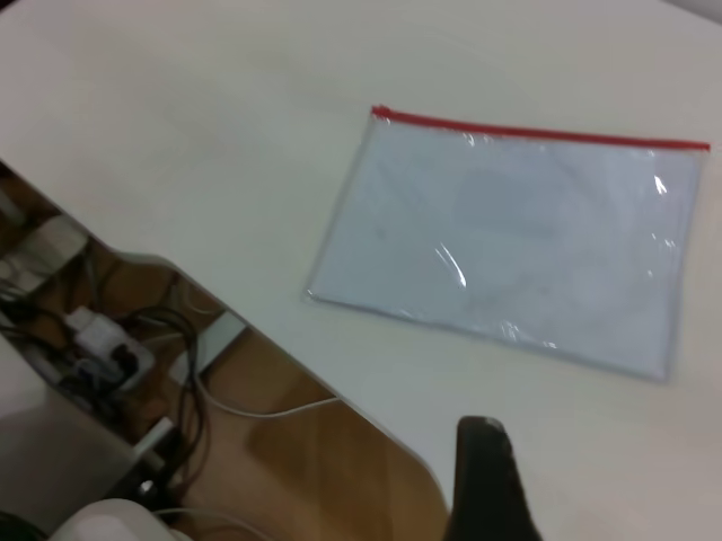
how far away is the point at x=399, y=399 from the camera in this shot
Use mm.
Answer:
Close to 555 mm.
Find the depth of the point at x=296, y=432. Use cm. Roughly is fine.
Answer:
It's roughly 136 cm from the lens.
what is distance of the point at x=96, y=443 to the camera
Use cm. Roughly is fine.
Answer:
112 cm.
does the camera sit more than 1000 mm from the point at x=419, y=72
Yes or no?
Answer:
no
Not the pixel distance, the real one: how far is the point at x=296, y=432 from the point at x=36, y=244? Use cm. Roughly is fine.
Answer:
About 77 cm, straight-line.
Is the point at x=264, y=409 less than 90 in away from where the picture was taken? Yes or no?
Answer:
yes
